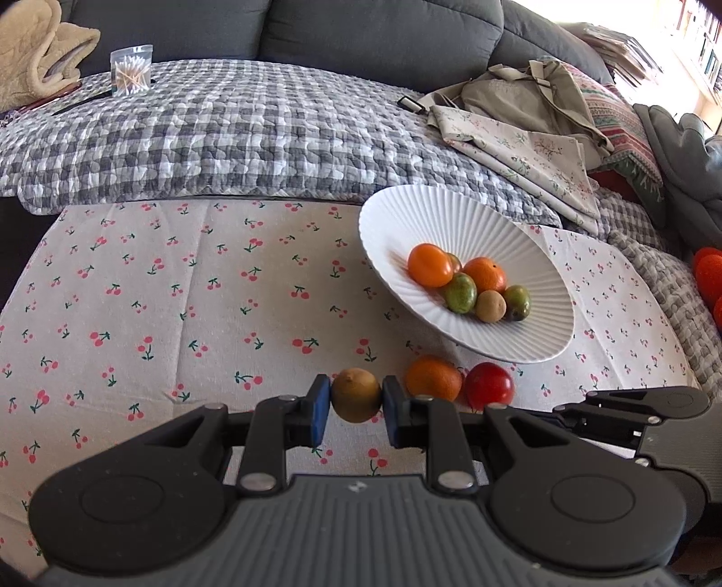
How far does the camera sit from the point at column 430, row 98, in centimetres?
61.9
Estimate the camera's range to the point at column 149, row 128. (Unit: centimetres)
28.4
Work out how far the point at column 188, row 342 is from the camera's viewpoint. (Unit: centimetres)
21.0
